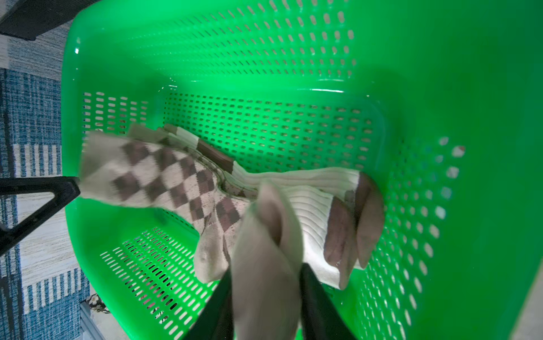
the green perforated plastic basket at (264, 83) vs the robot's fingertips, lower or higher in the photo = Higher
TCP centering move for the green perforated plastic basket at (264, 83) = Left: 5 mm; up: 74 mm
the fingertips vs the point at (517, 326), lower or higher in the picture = Higher
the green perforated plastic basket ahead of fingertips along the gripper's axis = 144 mm
